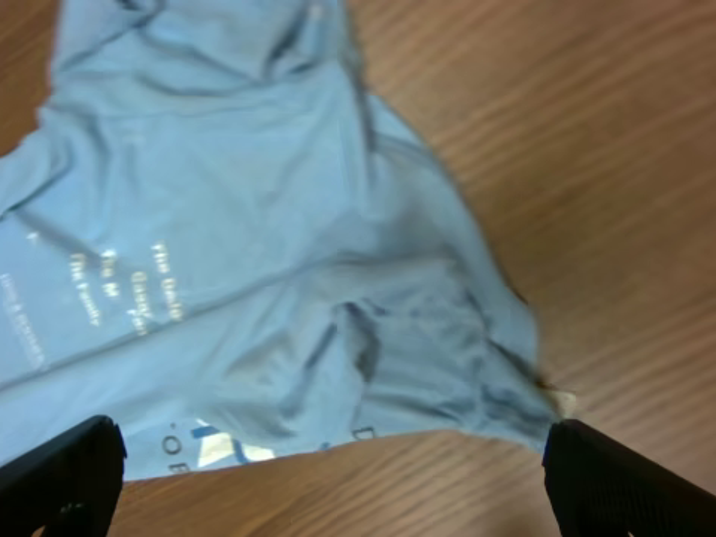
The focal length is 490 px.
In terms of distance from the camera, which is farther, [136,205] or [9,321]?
[9,321]

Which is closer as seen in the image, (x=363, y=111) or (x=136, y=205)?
(x=363, y=111)

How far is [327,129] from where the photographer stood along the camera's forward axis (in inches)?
11.63

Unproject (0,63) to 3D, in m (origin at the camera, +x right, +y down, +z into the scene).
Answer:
(-0.246, -0.141, 0.317)

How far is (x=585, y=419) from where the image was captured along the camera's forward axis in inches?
12.17

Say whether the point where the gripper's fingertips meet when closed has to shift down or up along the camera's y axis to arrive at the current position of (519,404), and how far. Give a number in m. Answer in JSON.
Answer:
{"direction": "down", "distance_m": 0.052}

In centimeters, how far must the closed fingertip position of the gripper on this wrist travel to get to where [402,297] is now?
21.8

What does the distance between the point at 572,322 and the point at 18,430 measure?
42.3 centimetres

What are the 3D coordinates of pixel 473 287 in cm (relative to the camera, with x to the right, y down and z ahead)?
(7.1, 1.1, 30.2)

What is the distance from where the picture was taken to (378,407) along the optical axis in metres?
0.327

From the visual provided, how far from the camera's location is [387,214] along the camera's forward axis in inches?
11.83

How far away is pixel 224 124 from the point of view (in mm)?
304

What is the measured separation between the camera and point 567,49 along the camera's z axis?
26.9cm

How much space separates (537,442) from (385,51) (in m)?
0.260

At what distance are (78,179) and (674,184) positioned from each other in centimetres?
37.4

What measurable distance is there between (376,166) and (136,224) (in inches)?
6.68

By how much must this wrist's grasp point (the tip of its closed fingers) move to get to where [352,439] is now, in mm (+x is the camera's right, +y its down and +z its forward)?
(1, 84, 240)

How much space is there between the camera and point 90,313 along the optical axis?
0.345m

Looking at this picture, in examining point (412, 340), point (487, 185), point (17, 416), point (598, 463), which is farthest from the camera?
point (17, 416)

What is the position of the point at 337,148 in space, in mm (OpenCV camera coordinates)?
(-13, -74, 297)

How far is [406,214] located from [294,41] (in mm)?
124

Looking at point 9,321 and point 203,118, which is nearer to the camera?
point 203,118

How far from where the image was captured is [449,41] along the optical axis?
277 mm

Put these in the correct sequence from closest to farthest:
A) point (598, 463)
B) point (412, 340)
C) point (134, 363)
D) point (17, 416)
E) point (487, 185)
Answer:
point (598, 463), point (487, 185), point (412, 340), point (134, 363), point (17, 416)

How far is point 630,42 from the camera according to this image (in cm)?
26.5

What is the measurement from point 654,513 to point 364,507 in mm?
312

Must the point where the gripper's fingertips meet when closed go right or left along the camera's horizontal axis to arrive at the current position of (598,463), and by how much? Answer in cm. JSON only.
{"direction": "right", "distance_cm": 4.4}
